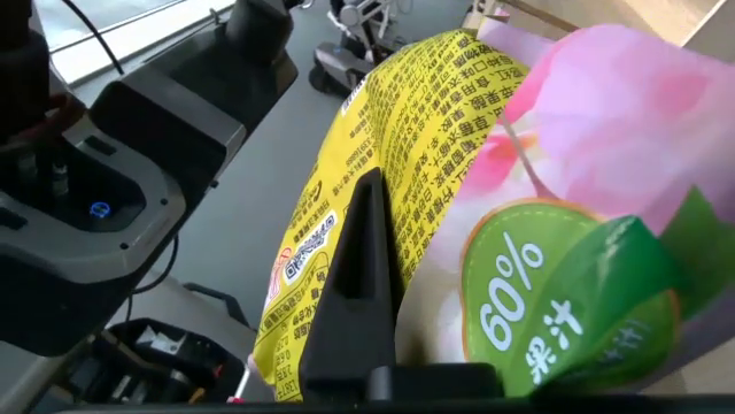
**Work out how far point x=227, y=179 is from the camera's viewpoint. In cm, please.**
156.1 centimeters

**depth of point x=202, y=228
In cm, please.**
138.5 centimeters

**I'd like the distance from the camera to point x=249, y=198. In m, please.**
1.544 meters

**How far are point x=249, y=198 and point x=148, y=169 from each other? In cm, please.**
119.4 centimeters

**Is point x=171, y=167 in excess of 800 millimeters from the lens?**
no

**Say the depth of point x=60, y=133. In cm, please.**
33.7 centimeters

